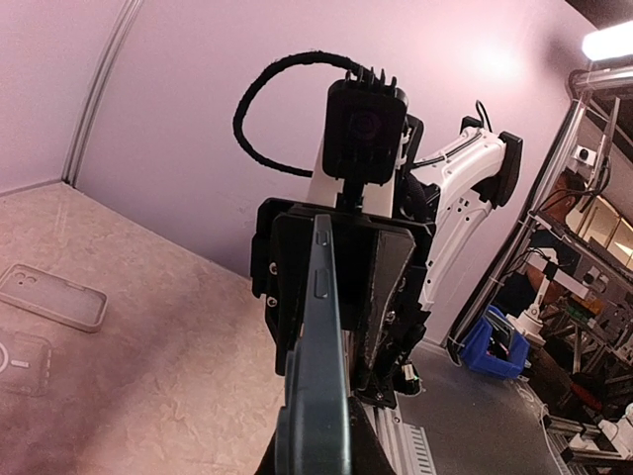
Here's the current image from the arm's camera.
Q1. Order the surface at (162, 406) and the surface at (400, 36) by distance to the camera: which is closest?
A1. I'd say the surface at (162, 406).

Q2. Depth reading at the surface at (595, 381)? Roughly is fine.
A2. 82 inches or so.

Q3. The surface at (482, 298) — depth? Roughly is fine.
A3. Around 30 inches.

Q4. What's the camera's distance to the surface at (533, 186)? Roughly is fine.
A4. 27 inches or so.

